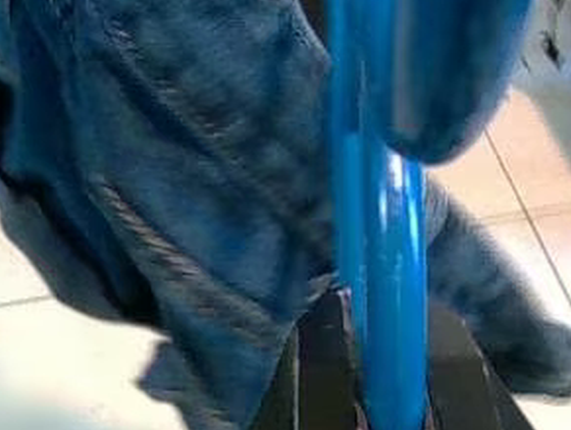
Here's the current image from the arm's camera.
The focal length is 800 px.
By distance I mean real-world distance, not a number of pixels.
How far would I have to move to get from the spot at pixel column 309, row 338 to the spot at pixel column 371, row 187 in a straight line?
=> About 1.8cm
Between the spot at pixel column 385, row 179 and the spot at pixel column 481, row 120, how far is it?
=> About 1.6cm
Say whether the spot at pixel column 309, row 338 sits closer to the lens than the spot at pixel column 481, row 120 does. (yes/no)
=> No
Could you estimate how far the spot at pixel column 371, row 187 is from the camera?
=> About 7.8cm
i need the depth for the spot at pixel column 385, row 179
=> About 7.6cm
